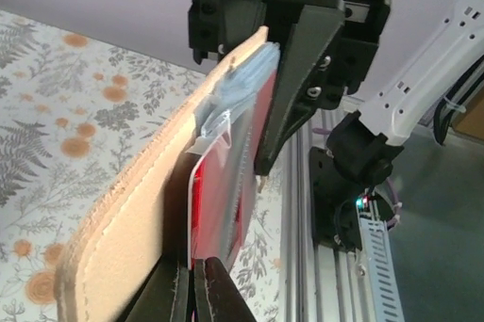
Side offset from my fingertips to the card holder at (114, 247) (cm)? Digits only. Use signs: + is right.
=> -1.4
